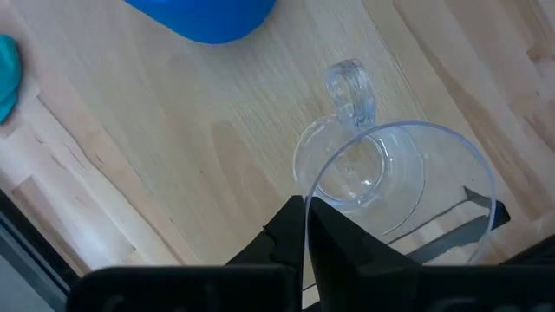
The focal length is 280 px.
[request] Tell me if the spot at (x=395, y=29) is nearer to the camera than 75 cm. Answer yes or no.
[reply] Yes.
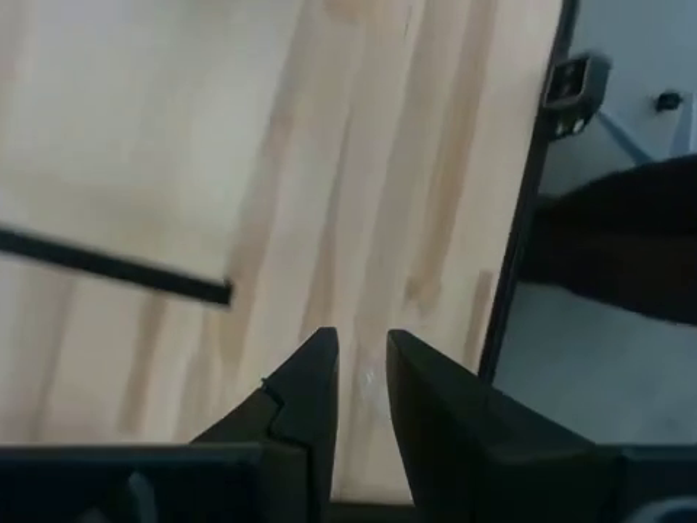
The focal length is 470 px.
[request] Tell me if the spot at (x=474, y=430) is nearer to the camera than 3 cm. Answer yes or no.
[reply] No.
